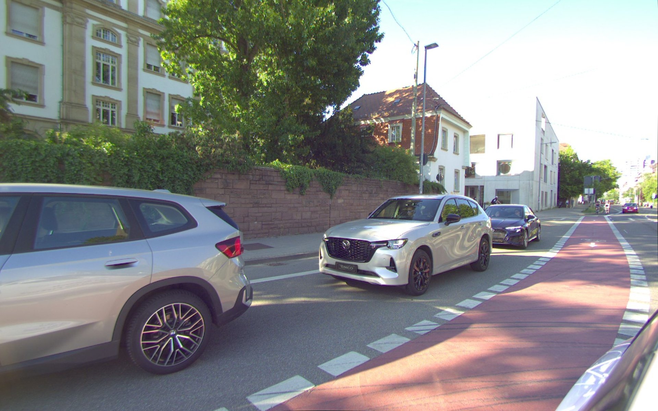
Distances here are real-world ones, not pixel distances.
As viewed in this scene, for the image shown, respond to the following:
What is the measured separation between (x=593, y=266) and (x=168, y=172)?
10879 mm

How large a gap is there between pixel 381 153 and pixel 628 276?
14245mm

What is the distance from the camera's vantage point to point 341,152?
17825 mm

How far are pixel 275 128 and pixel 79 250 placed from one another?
12.6m

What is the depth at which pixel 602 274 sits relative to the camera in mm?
7121

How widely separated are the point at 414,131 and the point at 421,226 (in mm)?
19235

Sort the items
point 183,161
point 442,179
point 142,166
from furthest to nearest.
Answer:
point 442,179 → point 183,161 → point 142,166

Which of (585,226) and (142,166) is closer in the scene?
(142,166)

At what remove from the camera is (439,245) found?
234 inches

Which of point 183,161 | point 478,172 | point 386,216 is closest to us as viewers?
point 386,216

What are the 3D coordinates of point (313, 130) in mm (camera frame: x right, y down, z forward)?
(-595, -3651, 18182)

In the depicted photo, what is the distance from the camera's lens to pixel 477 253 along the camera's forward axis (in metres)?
7.23

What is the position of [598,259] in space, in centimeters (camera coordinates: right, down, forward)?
(706, 145, 878)

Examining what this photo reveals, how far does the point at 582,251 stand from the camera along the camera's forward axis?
1017 centimetres

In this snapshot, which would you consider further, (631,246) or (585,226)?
(585,226)

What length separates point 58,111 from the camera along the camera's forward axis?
2513 cm

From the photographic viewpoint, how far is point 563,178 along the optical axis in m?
67.5

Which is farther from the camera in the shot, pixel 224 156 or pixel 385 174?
pixel 385 174

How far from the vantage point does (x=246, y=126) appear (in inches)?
557

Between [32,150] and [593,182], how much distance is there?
226 feet

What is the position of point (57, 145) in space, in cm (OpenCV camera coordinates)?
(-639, -129, 813)

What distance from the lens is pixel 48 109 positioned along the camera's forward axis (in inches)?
975

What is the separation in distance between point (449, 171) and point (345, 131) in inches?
552
